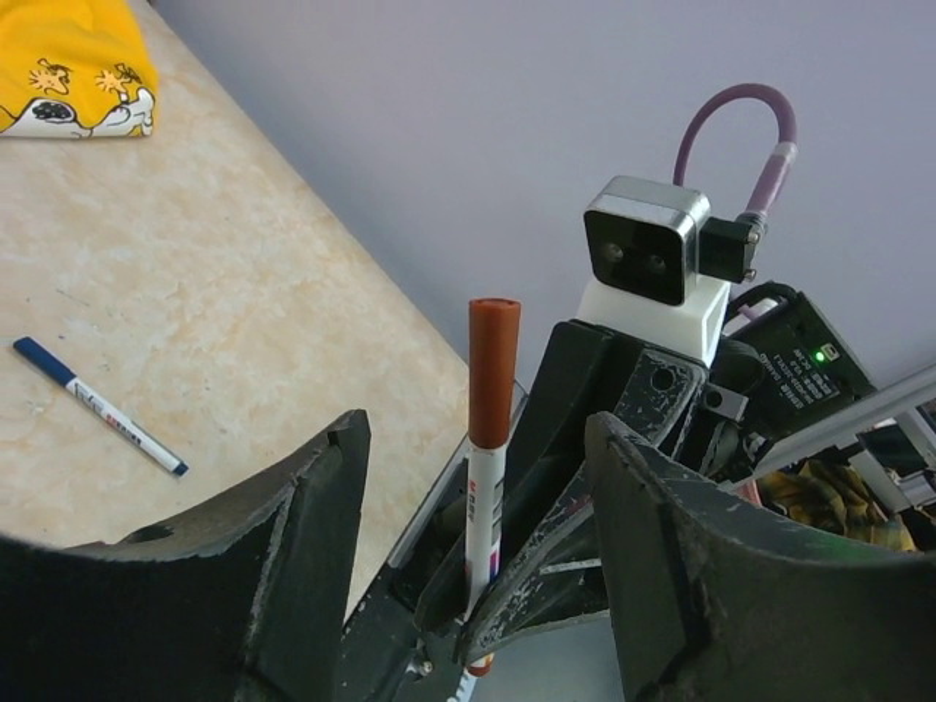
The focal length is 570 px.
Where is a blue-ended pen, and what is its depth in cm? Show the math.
Location: (27, 347)
Edge pixels: (17, 339), (182, 473)
Size in the image = √((182 - 17)² + (473 - 339)²) = 213 px
Physical size ≈ 14.1 cm
Distance = focal length · physical size / size in the image = 570 · 14.1 / 213 = 37.7 cm
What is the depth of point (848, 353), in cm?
24.2
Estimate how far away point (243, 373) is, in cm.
51.4
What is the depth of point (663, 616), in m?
0.087
